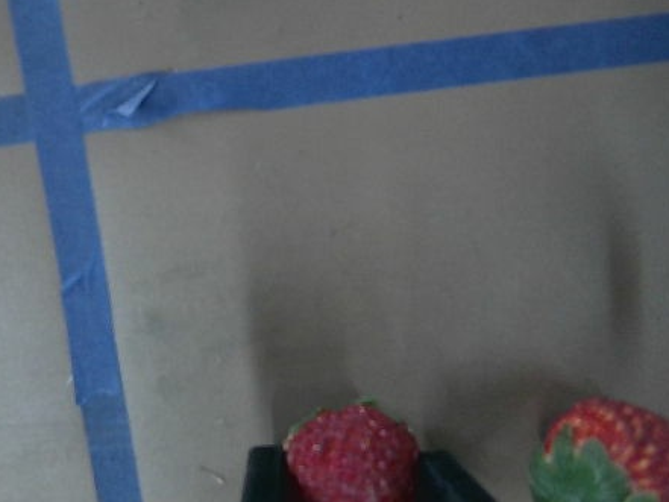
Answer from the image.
- Find the real distance, not the image one, between pixel column 345, row 196 and pixel column 3, row 208. [inches]
= 2.8
- Find the real distance, not the image one, between pixel column 103, row 341 and pixel column 311, row 483. [inches]
= 2.1
- Find the real distance, not the image one, between pixel column 188, row 191 and pixel column 69, row 296. [inches]
= 1.4
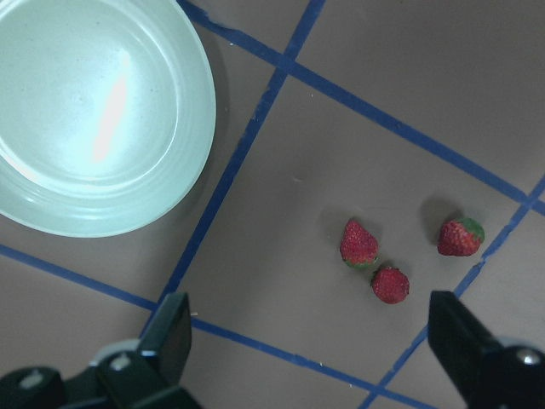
- Find the real distance, not the image one, between pixel column 422, row 34 and pixel column 382, row 110. [inches]
= 2.3
- Find the real distance, not the image one, between pixel column 280, row 252 and pixel column 321, row 284. [inches]
= 1.9
- Find the real distance, not the image one, between pixel column 528, row 354 and pixel column 117, row 333. [inches]
= 13.7
